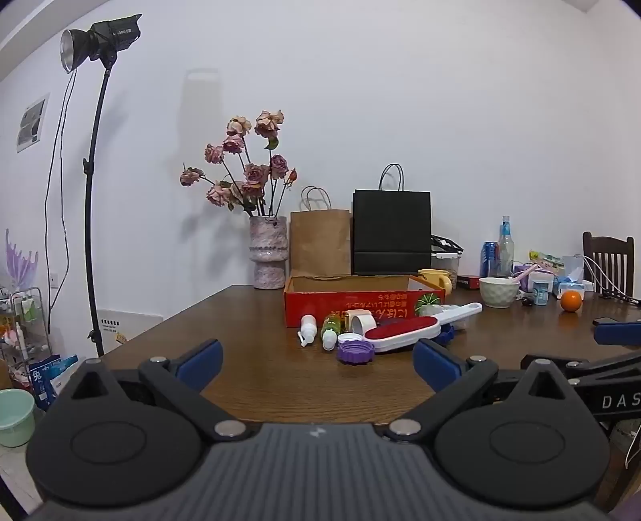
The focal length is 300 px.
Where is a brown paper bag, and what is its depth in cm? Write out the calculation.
Location: (319, 234)
Opposite edges: (289, 231), (350, 230)
Size in pixels = √((350 - 289)² + (231 - 230)²) = 61 px
Physical size ≈ 20.4 cm
Distance from the camera = focal length · physical size / size in pixels = 300 · 20.4 / 61 = 100.3 cm
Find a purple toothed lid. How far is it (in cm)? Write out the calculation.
Location: (352, 351)
Opposite edges: (337, 352), (374, 352)
Size in pixels = 374 - 337 = 37 px
Physical size ≈ 5.2 cm
Distance from the camera = focal length · physical size / size in pixels = 300 · 5.2 / 37 = 42.2 cm
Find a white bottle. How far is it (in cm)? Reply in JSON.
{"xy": [308, 332], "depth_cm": 48.0}
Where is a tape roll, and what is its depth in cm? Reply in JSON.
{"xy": [361, 322], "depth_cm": 47.6}
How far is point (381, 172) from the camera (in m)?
0.998
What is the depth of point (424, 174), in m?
0.988
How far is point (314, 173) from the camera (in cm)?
101.5
